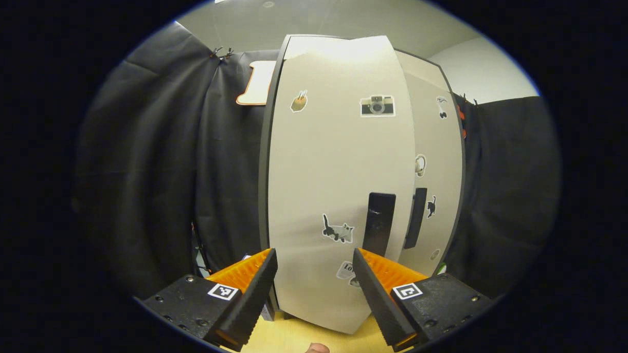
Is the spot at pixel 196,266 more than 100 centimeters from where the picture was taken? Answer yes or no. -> no
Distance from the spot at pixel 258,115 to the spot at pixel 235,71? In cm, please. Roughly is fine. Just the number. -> 34
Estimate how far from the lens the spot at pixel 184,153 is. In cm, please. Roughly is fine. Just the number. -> 50
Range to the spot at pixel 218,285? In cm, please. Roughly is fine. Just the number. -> 6
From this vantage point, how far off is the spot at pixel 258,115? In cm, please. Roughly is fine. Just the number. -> 62
